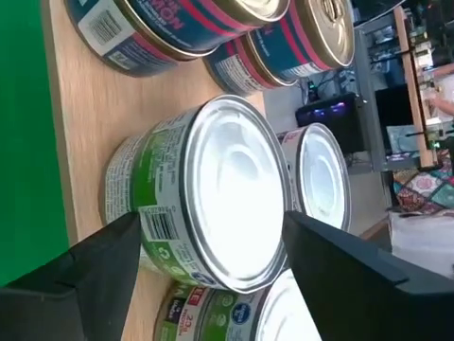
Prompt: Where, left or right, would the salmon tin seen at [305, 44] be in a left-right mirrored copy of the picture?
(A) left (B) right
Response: A

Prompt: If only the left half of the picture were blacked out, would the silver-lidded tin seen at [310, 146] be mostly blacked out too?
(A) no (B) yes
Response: A

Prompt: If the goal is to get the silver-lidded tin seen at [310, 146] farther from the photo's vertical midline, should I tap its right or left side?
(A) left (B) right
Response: A

